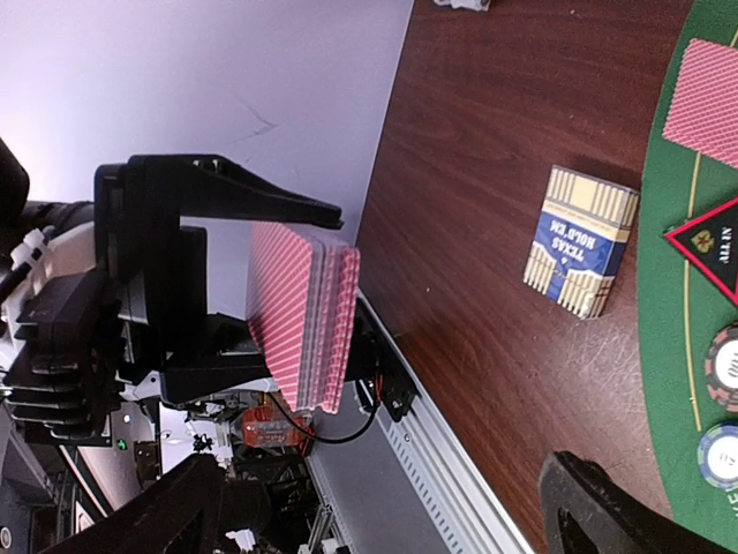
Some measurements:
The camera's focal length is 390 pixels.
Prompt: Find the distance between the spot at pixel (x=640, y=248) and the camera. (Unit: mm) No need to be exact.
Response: 210

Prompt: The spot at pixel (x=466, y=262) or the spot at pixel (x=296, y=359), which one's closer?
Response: spot at pixel (x=296, y=359)

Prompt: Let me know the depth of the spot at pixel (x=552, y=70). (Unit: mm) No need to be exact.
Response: 264

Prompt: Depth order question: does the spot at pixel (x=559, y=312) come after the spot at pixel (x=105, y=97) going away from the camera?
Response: No

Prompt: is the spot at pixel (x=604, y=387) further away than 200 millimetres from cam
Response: Yes

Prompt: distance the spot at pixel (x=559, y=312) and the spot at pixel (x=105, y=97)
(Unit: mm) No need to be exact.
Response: 586

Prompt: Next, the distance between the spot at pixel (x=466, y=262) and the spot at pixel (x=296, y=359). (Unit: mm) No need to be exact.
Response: 277

